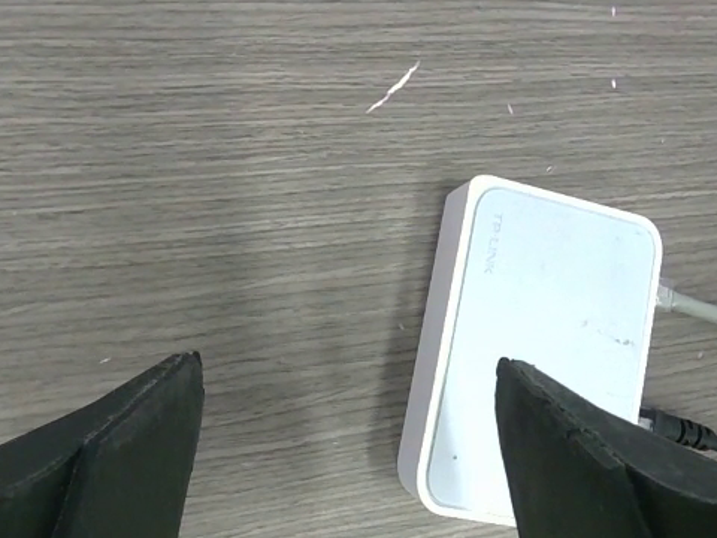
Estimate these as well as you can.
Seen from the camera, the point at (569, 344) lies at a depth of 0.20 metres.
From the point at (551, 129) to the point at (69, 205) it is 0.16 metres.
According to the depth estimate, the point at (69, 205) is 0.19 metres from the camera.
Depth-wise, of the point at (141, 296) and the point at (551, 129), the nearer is the point at (141, 296).
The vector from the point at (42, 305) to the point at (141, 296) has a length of 0.03 metres.
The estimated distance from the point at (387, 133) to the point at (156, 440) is 0.14 metres.
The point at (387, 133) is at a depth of 0.22 metres.
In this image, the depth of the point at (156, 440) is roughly 0.11 metres.
